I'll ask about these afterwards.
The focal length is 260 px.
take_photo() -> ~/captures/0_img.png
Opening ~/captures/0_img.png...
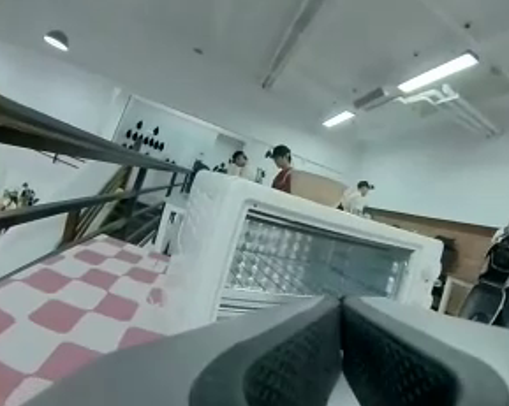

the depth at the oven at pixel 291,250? Somewhere near 0.6m.
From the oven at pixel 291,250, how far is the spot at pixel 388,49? Roughly 3.6m in a straight line.
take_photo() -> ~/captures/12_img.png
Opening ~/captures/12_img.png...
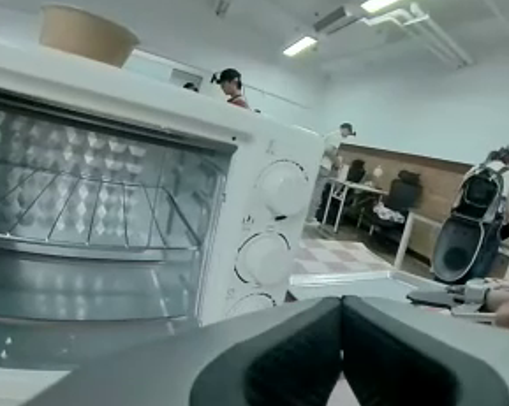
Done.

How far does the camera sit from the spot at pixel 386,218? Looks like 3.1m.
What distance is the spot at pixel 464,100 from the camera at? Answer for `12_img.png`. The depth is 2.4m.
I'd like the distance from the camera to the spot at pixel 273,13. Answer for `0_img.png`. Its depth is about 3.3m.
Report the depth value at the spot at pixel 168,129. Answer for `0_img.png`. Around 6.4m.
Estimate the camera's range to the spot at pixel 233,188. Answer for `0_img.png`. The depth is 0.3m.
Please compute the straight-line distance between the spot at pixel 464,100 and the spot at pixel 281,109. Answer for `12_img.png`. About 3.9m.
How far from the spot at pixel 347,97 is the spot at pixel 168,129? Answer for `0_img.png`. Approximately 4.2m.
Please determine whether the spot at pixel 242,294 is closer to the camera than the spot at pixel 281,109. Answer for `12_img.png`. yes
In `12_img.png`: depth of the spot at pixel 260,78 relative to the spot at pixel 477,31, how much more Estimated 3.4m.
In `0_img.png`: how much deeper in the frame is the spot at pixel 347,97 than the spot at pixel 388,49 The spot at pixel 347,97 is farther by 1.9m.
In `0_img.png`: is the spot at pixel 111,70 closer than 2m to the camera no
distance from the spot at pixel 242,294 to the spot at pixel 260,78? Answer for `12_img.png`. They're about 5.9m apart.
